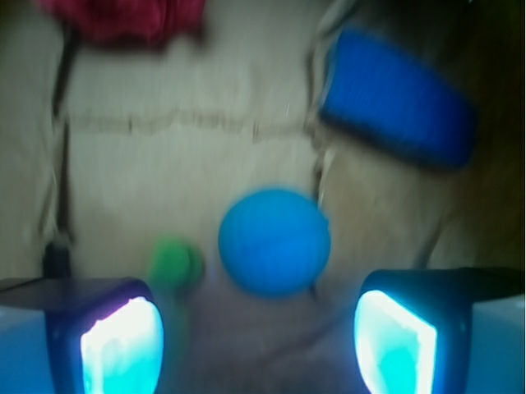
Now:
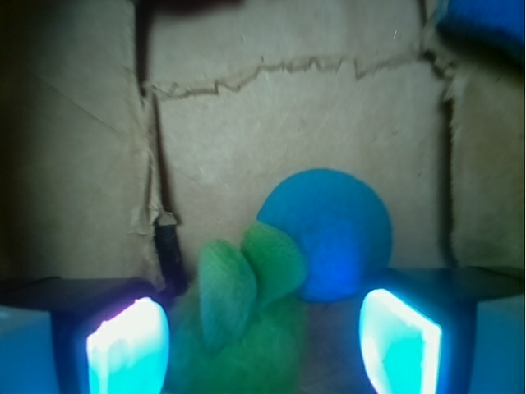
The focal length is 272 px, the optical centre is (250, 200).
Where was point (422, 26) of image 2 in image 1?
[308, 109]
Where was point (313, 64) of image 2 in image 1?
[219, 125]
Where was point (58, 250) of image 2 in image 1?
out of view
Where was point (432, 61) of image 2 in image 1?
[312, 138]
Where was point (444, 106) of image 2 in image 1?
[316, 173]
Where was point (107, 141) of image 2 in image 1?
[10, 158]
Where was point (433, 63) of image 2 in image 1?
[313, 139]
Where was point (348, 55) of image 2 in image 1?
[249, 121]
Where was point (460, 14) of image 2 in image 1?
[333, 108]
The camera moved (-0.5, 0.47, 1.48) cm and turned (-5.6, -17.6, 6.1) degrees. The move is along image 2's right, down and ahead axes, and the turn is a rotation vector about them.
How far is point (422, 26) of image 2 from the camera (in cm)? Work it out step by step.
Match in image 1: (308, 109)
Lens distortion: too large to triangulate
Depth by eye ≈ 8.7 cm
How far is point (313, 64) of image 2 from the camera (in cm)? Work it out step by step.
Match in image 1: (219, 125)
Lens distortion: small
Corrected for the turn = (219, 125) rotated by (5.6, 17.6, -6.1) degrees = (294, 94)
Parallax in y = 94 − 64 = 30 px
Pixels from centre = 94 − 200 = -106 px
Depth = (focal length × move down − pixels from centre × move ahead) ÷ parallax = (272 × 0.47 − (-106) × 1.48) ÷ 30 = (127.84 − (-156.88)) ÷ 30 = 284.72 ÷ 30 = 9.5 cm
